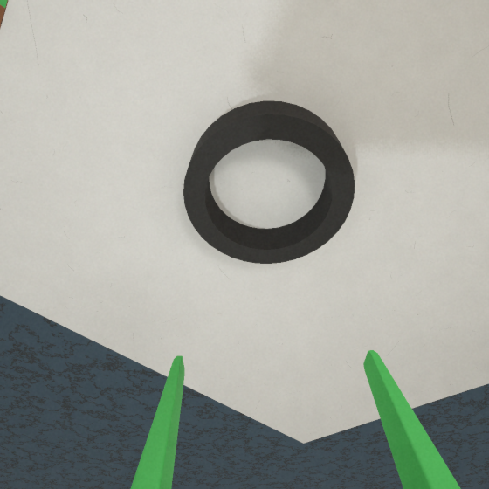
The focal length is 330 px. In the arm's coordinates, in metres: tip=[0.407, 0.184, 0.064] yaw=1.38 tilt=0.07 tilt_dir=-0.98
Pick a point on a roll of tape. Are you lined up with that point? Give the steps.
Roll of tape: at (289, 235)
Spot straight below the gripper: (262, 157)
Error right in the image ≈ 0.020 m
Error up in the image ≈ -0.051 m
Image right, in the arm's axes = (cos(yaw), sin(yaw)) = (cos(1.38), sin(1.38)) = (0.190, 0.982)
Image up, in the arm's axes = (-sin(yaw), cos(yaw)) = (-0.982, 0.190)
Move = error right · image right + error up · image up = 0.020 · (0.190, 0.982) + (-0.051) · (-0.982, 0.190) = (0.054, 0.010) m
Target = tip + move = (0.407, 0.184) + (0.054, 0.010) = (0.461, 0.194) m
Length of the move = √(0.054² + 0.010²) = 0.055 m
Lined up (within 0.02 m)? 0.055 ≥ 0.02, so no
